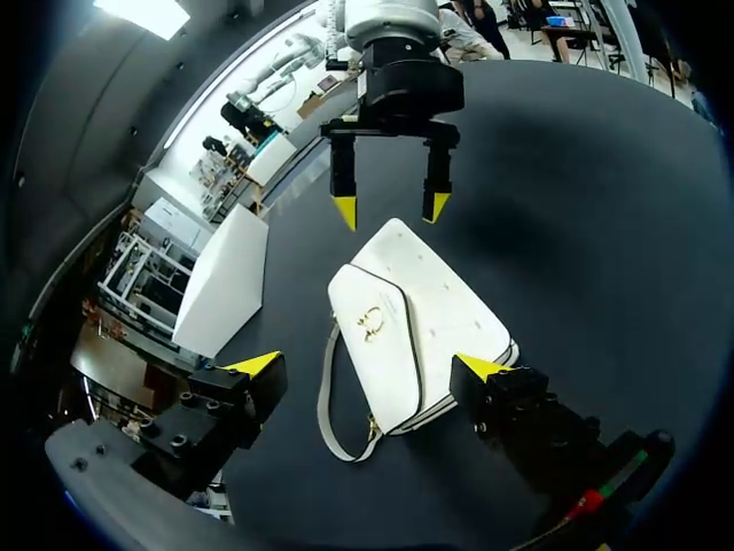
Prompt: Depth reading at the spot at x=389, y=308? Give it in mm. A rough figure will do. Spell it out.
Response: two hundred twenty-one millimetres

Prompt: distance camera the bag near x=419, y=326
Give it in mm. A rough figure will do. Spell it out.
Response: one hundred ninety-five millimetres

Prompt: Compute the norm of the vector from the spot at x=177, y=188 to the bag near x=419, y=326. Give it in mm. A rough figure will do. Spell it out.
Response: six thousand one hundred sixty-nine millimetres

Prompt: Could you estimate how much farther the spot at x=165, y=312 is from the camera than the spot at x=286, y=202? Give it in mm. A rough figure will do. Spell it out.
Response: one thousand seven hundred forty-seven millimetres

Prompt: Tell me how far it is between the spot at x=221, y=113 and the spot at x=389, y=308. Give it in mm. A rough figure will do. Spell it out.
Response: four thousand nine hundred one millimetres

Prompt: Need depth of the spot at x=469, y=331 from the camera. Give it in mm. A rough figure will do. Spell it out.
Response: one hundred sixty-six millimetres

